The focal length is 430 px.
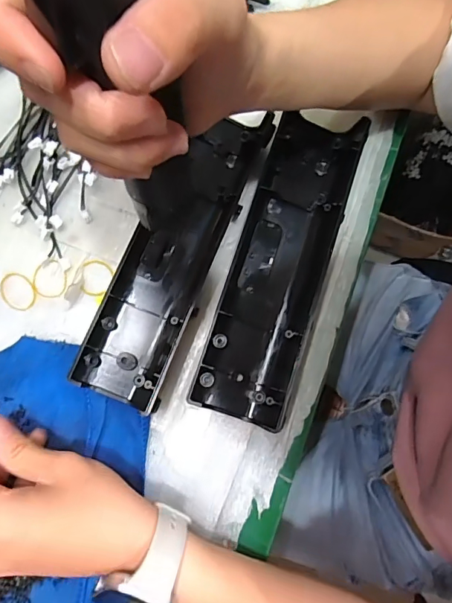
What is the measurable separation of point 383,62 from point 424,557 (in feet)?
1.45

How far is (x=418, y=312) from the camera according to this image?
0.48m

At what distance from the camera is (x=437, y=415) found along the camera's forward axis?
1.107 ft

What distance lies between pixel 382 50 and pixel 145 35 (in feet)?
0.66

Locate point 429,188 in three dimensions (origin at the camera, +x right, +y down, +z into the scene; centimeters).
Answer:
(45.9, -25.4, 98.1)

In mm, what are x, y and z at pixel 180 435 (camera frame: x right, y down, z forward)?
(-34, 100, 325)

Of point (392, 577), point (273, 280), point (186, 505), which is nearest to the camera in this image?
point (186, 505)

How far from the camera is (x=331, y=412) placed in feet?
2.03

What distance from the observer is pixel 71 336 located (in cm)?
34.1

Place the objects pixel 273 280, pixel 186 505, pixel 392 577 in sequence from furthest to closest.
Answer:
1. pixel 392 577
2. pixel 273 280
3. pixel 186 505

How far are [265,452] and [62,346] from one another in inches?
6.75

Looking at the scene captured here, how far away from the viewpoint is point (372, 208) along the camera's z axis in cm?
36.5

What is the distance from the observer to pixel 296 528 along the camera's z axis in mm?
522

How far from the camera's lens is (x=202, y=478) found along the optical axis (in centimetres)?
31.8

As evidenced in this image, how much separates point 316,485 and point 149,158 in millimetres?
464

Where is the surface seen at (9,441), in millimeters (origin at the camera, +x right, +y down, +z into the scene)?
(-128, 82, 256)

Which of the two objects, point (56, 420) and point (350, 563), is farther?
point (350, 563)

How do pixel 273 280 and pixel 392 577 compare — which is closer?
pixel 273 280

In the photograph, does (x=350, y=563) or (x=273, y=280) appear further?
(x=350, y=563)

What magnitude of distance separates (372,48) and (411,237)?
31.53 inches

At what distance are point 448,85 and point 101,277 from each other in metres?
0.29

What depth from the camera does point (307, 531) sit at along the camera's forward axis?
0.52 m

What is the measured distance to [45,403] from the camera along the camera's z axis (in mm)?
324
